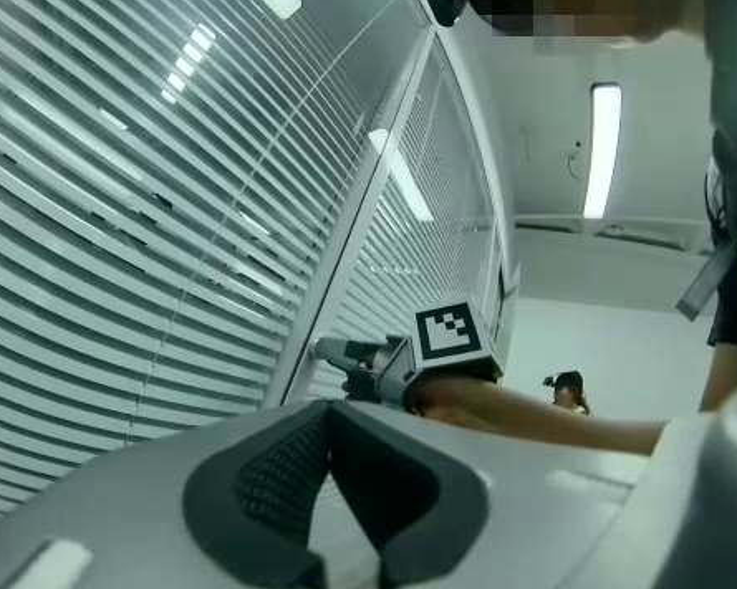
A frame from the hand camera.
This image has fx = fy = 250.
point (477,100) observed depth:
115 cm.
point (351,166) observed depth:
39 cm.
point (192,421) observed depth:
22 cm.
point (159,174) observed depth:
17 cm.
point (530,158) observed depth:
213 cm.
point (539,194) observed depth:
247 cm.
